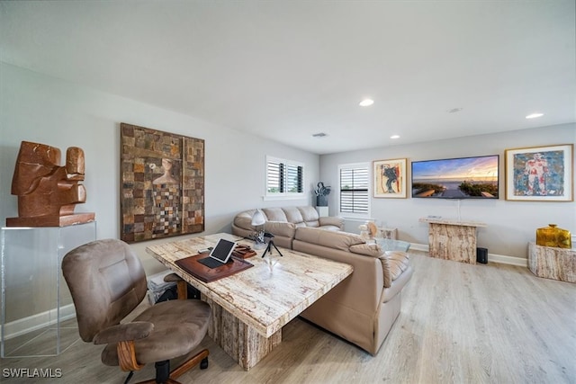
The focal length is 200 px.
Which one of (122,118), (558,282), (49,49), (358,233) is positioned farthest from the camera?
(358,233)

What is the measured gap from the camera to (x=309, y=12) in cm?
127

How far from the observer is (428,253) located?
14.0ft

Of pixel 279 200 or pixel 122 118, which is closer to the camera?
pixel 122 118

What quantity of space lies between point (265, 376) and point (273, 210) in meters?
2.88

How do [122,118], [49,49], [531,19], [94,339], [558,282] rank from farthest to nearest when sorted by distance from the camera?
[558,282]
[122,118]
[49,49]
[531,19]
[94,339]

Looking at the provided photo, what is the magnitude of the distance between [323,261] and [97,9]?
7.78ft

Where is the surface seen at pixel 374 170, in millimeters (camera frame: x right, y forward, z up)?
(2243, 5152, 558)

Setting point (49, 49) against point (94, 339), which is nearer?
point (94, 339)

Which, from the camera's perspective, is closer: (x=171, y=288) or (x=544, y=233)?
(x=171, y=288)

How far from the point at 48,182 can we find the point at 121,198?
65 cm

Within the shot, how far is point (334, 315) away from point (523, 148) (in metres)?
4.59

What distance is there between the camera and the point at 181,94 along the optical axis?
2.38 m

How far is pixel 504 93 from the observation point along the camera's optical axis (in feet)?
7.44

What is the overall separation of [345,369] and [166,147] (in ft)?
10.3

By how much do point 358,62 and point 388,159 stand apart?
3.73 metres

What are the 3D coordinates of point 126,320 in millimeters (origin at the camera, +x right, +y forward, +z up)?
(-1640, 2025, -1307)

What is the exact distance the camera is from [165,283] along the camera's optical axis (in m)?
2.21

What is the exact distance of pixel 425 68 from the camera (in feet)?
6.00

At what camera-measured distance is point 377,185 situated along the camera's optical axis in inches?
202

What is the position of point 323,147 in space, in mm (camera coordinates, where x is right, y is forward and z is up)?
(920, 5160, 1141)

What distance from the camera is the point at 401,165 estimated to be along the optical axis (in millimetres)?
4773

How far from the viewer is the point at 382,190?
5.05m
